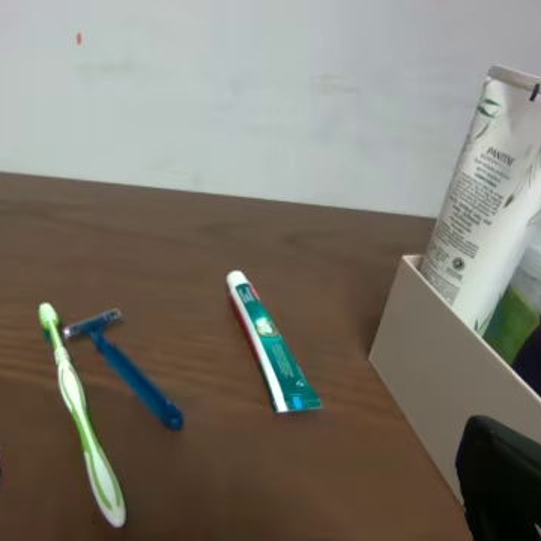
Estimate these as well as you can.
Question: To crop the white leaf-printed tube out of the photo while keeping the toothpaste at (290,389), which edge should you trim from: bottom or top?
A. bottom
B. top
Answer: B.

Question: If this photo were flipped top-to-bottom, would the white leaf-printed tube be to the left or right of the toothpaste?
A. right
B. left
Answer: A.

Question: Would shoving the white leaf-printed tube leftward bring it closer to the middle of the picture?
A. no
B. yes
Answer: B.

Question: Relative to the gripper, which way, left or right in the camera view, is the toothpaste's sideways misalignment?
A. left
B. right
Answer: B.

